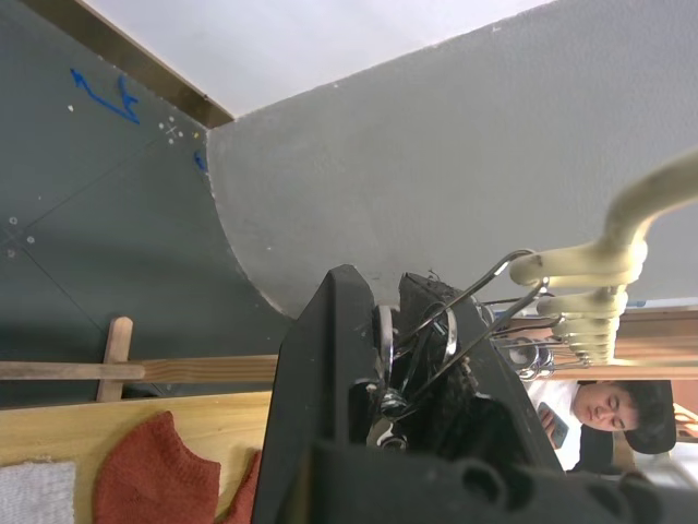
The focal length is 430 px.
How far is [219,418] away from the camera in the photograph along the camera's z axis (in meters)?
0.32

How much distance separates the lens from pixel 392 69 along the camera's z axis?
90.4 centimetres

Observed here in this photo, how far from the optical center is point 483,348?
0.233ft

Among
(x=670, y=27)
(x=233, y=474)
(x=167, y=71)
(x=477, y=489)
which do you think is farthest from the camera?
(x=167, y=71)

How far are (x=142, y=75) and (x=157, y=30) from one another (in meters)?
0.19

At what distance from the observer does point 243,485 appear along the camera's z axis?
33.5cm

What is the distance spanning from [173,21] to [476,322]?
0.92 metres

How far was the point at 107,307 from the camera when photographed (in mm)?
867

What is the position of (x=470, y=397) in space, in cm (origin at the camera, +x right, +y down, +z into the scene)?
(1.8, 2.0, 6.4)

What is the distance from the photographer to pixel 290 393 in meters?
0.06

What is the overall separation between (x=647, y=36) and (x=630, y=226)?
0.84 metres

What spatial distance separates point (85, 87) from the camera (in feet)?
2.93

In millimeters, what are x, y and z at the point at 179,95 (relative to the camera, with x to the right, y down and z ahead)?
(-415, -407, 1057)

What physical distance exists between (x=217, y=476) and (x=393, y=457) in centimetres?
30.3

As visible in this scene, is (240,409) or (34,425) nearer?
(34,425)

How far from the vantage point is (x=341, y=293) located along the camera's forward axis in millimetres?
77

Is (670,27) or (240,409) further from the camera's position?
(670,27)

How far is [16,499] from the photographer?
20.1cm

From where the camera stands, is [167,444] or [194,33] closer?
[167,444]

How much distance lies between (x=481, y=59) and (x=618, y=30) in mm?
226

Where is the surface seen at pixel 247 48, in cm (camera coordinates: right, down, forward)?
(-20.5, -43.1, 87.1)

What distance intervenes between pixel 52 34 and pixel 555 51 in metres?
0.96

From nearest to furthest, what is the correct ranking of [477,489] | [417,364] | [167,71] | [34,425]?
[477,489] < [417,364] < [34,425] < [167,71]
